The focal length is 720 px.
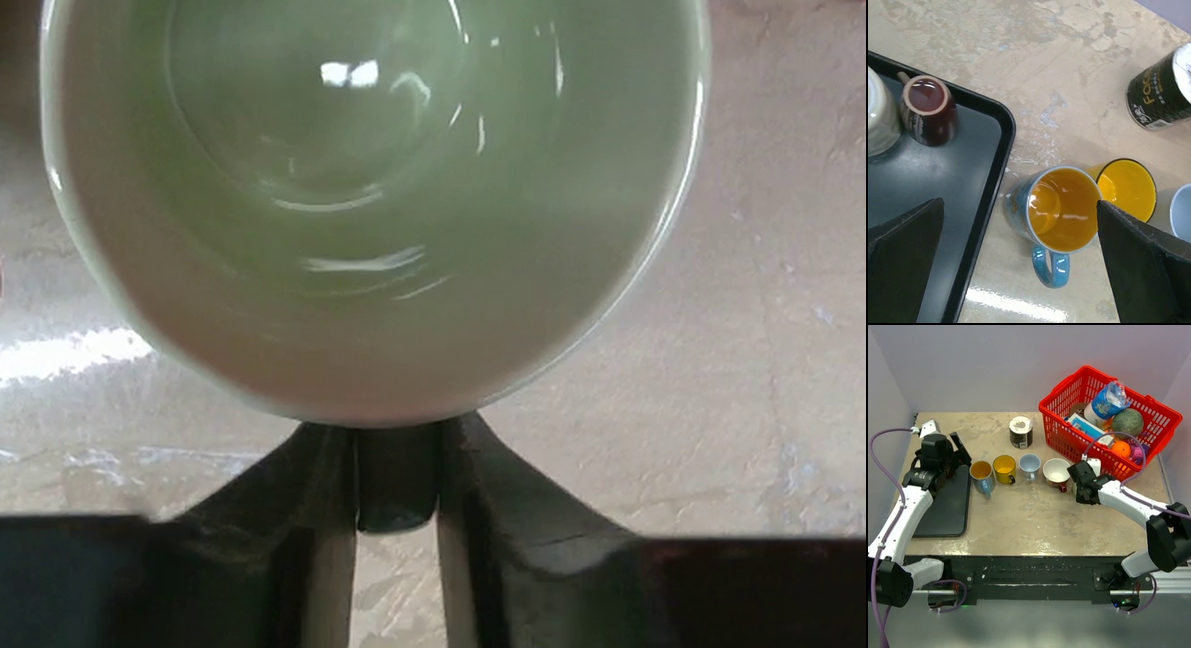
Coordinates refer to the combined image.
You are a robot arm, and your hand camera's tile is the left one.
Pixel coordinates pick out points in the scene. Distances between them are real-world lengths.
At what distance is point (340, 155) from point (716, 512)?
0.544 feet

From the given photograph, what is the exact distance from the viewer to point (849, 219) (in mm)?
209

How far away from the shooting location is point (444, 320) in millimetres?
131

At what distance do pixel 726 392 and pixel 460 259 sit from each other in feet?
0.391

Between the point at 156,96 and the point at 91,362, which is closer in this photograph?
the point at 156,96

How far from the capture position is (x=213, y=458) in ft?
0.663

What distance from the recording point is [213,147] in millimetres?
165

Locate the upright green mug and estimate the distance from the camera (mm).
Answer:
(371, 142), 172 mm

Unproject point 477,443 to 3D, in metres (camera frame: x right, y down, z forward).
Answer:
(0.007, 0.018, 0.109)

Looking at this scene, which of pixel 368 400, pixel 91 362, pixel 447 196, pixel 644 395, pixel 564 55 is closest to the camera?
pixel 368 400

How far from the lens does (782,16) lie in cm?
18.7

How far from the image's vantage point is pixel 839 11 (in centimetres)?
18.9

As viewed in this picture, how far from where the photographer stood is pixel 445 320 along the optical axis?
13.1cm

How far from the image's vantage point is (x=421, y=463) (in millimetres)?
125

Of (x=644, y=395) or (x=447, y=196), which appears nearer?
(x=447, y=196)

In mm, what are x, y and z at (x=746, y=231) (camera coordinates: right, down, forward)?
(89, -26, 205)

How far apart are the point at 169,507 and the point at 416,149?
125 mm

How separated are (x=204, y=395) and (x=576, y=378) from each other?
0.107 meters
